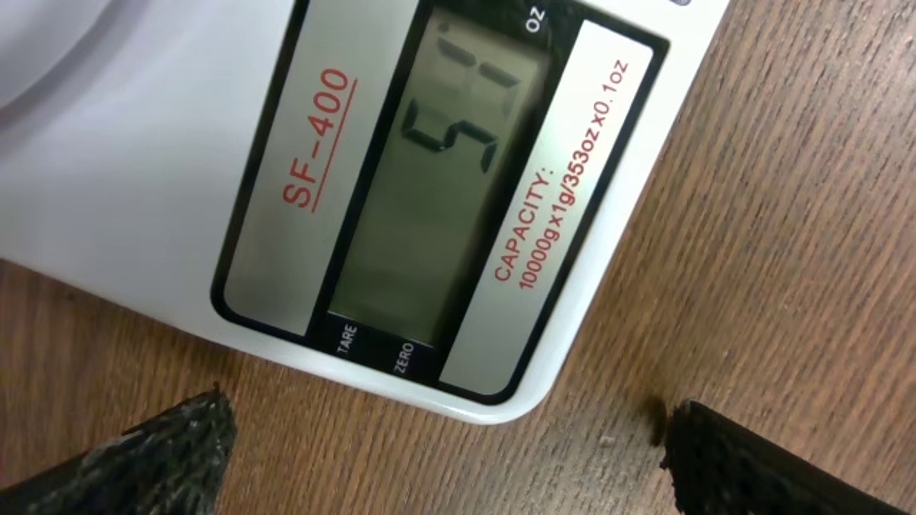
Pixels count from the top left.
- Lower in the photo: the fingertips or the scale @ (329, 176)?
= The fingertips.
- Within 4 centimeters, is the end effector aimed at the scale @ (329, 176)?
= No.
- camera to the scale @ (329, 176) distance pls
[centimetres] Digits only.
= 7.4
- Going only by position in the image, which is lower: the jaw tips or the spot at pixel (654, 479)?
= The spot at pixel (654, 479).
